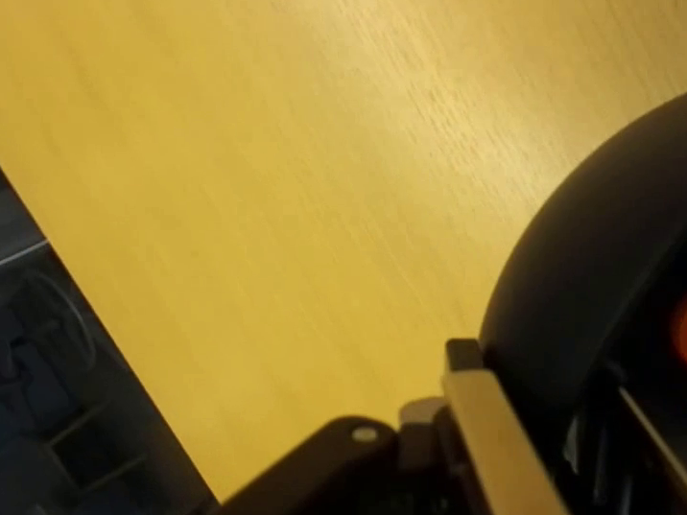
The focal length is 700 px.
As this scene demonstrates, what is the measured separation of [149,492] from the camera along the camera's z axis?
4.05m

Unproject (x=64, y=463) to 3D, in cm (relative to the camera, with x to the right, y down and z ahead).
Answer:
(-146.1, 109.1, 378.4)

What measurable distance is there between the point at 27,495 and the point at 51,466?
0.17 meters

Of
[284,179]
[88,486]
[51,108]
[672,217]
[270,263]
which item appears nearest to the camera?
[672,217]

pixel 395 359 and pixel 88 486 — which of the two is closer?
pixel 395 359

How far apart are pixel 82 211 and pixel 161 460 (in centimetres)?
361.5

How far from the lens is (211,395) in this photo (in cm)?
78.9

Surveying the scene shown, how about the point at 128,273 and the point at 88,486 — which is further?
the point at 88,486

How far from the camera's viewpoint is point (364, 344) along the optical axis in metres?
0.56

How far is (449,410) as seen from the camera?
0.12 meters

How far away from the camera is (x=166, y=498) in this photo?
4.10m

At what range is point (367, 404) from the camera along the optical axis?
591mm

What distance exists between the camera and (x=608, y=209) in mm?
128

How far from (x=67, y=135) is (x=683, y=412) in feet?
2.36

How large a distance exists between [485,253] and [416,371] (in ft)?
0.44

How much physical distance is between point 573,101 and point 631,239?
251 millimetres

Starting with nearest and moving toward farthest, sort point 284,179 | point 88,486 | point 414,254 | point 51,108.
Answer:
point 414,254, point 284,179, point 51,108, point 88,486

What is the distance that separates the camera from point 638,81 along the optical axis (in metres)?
0.32

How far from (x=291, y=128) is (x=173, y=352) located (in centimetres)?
39.4

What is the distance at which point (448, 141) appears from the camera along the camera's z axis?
0.41 metres

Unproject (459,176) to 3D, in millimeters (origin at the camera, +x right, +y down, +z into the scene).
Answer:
(69, -48, 418)

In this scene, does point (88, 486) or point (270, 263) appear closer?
point (270, 263)

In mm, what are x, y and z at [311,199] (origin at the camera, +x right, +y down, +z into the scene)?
(-23, -42, 523)
